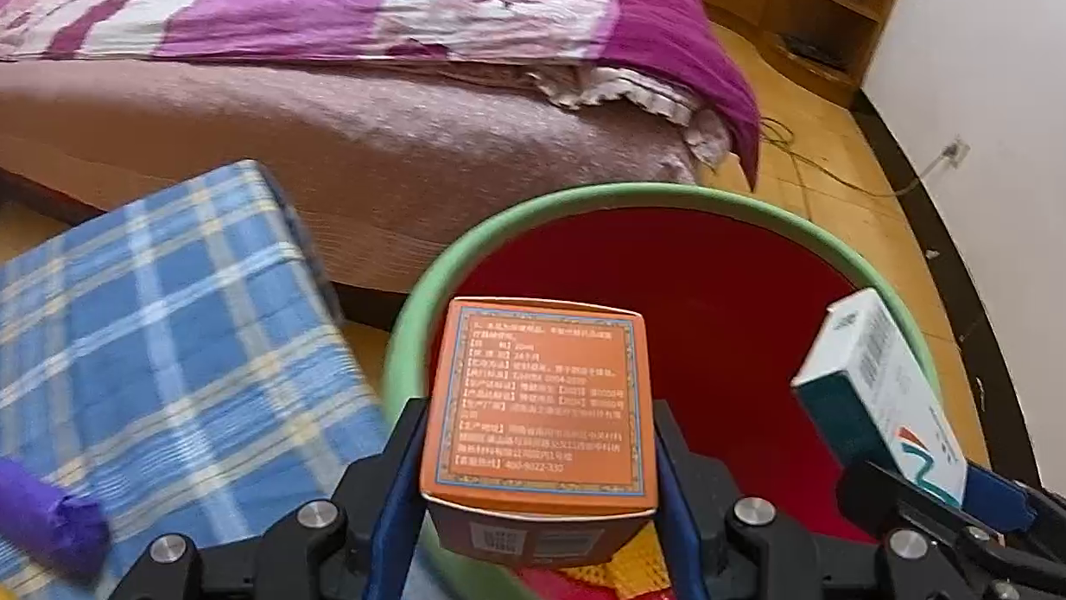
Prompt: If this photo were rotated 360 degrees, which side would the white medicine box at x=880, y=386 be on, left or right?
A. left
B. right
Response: B.

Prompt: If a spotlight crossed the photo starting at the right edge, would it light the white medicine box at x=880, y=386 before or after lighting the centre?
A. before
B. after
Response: A.

